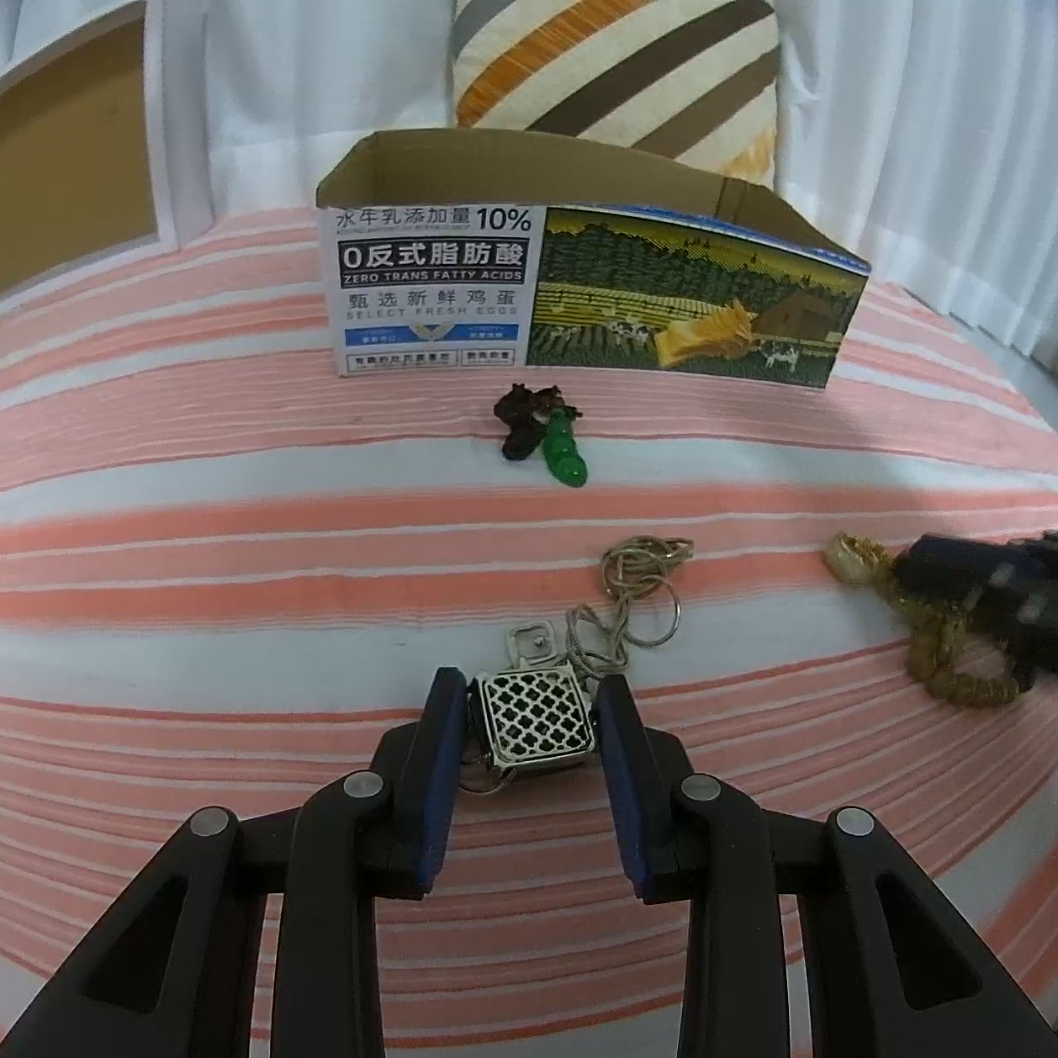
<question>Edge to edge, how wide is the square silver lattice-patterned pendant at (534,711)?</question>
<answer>Around 24mm, I'd say.</answer>
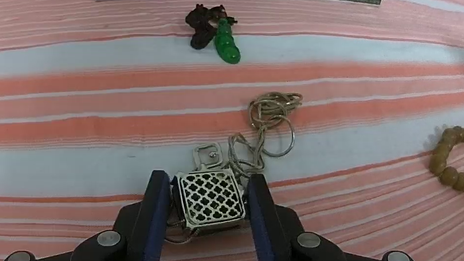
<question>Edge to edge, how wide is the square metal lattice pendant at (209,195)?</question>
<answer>Around 24mm, I'd say.</answer>
